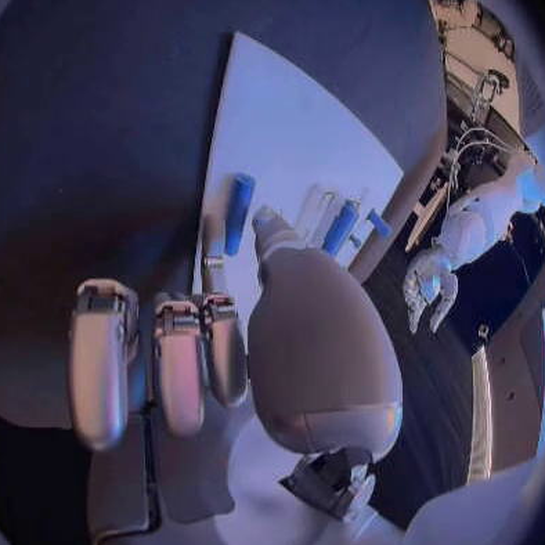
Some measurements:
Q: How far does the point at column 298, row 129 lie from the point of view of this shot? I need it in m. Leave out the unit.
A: 0.125
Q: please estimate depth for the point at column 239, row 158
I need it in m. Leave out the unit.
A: 0.114
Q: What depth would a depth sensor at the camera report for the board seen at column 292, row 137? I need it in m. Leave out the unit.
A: 0.127
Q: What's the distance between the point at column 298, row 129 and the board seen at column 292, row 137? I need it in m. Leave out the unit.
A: 0.007
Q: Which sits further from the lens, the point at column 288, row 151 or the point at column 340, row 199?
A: point at column 340, row 199
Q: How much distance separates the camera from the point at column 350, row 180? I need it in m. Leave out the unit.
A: 0.206
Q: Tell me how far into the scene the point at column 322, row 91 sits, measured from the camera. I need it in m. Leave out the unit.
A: 0.116
